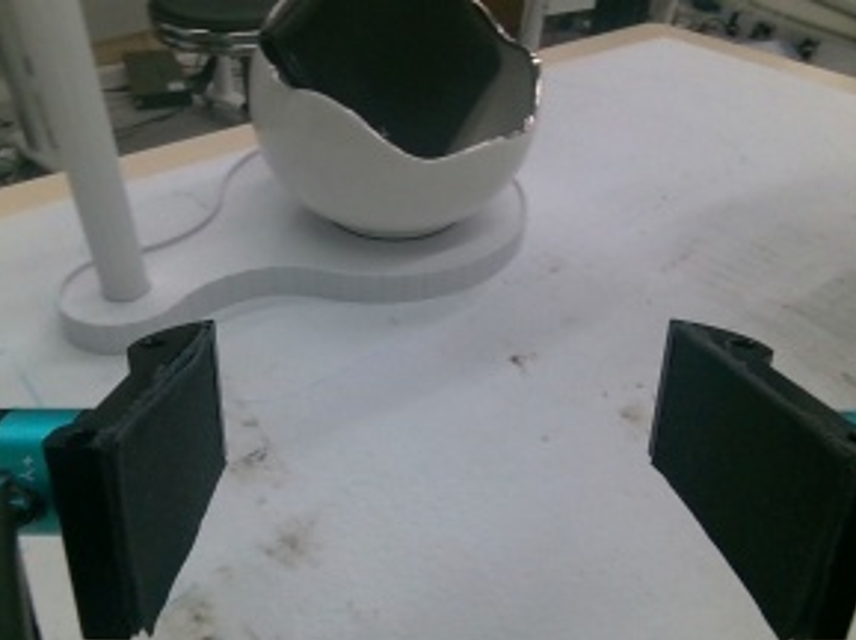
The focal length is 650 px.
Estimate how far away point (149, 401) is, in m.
0.08
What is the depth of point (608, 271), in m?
0.33
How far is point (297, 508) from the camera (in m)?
0.22
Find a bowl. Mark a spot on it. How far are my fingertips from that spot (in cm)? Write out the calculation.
Where the fingertips would meet: at (440, 367), depth: about 11.2 cm
Bowl: at (392, 93), depth: about 28.9 cm
Forward = object depth - fingertip depth = 28.9 - 11.2 = 17.7 cm
Right of the fingertips: about -0.6 cm
Down from the fingertips: about -12.0 cm
Total distance = sqrt(forward^2 + right^2 + down^2) = sqrt(17.7^2 + (-0.6)^2 + (-12.0)^2) = 21.4 cm
